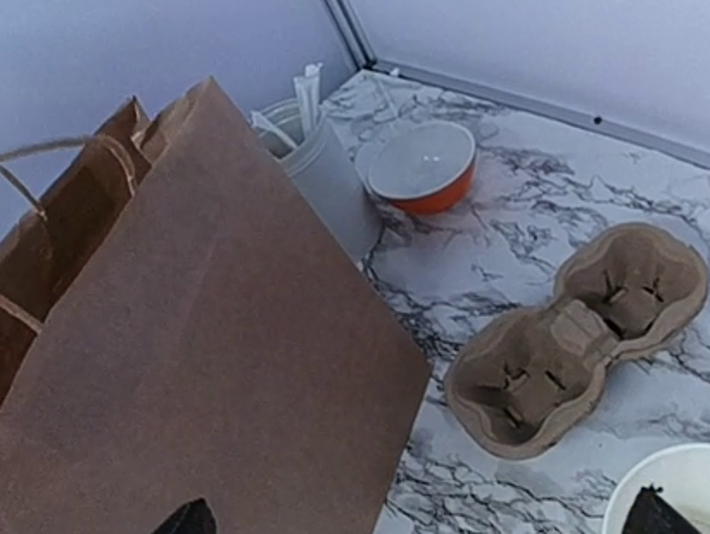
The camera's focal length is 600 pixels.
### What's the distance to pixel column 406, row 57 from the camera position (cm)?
It's about 85.5 centimeters away.

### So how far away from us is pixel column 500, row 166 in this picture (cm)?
Maybe 62.9 centimeters.

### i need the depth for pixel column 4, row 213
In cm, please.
The depth is 69.9 centimeters.

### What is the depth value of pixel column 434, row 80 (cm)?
Depth: 79.6 centimeters.

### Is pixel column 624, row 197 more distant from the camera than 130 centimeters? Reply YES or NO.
NO

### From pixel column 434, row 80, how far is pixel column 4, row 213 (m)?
About 0.615 meters.

